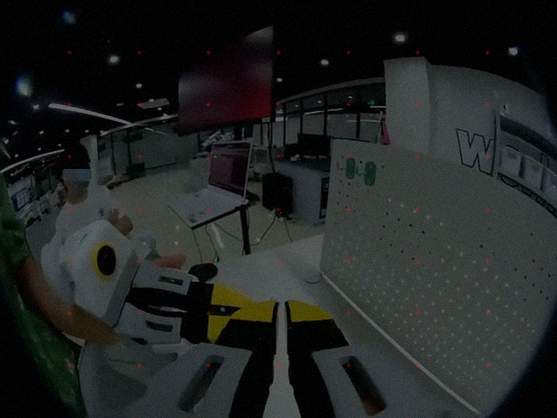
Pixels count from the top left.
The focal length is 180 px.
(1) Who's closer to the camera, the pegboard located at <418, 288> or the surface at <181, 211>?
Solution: The pegboard located at <418, 288>
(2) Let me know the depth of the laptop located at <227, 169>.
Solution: 77.7 cm
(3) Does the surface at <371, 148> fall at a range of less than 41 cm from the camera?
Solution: Yes
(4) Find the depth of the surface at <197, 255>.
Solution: 193.1 cm
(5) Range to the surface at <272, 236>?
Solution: 227.9 cm
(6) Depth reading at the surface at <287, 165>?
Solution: 266.4 cm
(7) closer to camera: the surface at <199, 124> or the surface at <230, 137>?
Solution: The surface at <199, 124>
